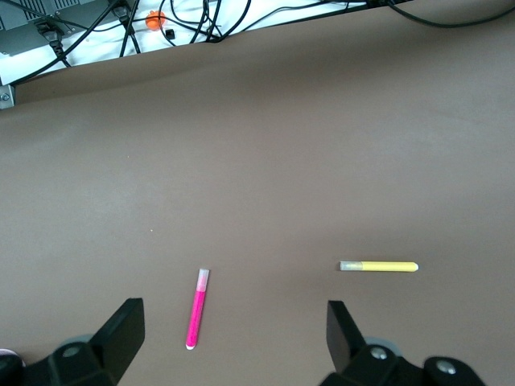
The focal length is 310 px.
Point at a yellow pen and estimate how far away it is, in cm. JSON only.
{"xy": [378, 266], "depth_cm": 53.6}
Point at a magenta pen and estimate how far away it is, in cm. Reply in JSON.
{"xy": [195, 319], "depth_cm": 51.9}
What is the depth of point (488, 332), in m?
0.54
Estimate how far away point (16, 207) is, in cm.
52.5
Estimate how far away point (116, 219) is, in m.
0.53
